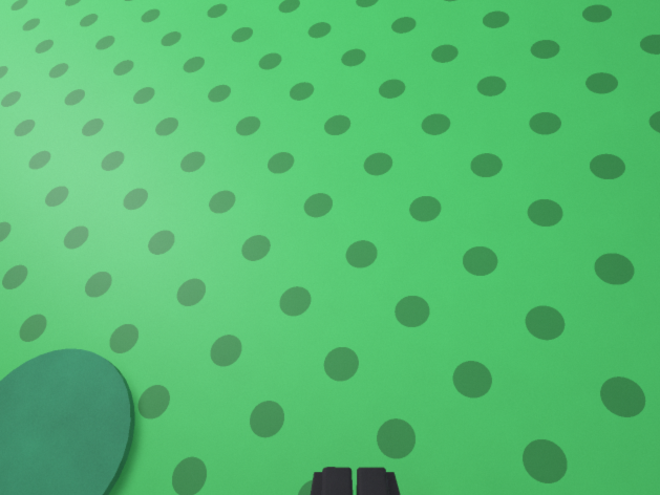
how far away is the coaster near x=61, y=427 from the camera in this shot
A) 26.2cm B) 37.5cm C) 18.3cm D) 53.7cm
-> A) 26.2cm
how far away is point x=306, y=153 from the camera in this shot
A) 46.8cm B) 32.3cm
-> B) 32.3cm
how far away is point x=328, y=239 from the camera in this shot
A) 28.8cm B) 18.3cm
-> A) 28.8cm
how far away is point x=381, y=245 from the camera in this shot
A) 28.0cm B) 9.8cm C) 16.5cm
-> A) 28.0cm
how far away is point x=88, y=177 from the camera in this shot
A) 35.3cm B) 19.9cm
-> A) 35.3cm
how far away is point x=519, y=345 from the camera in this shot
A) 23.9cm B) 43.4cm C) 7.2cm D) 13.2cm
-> A) 23.9cm
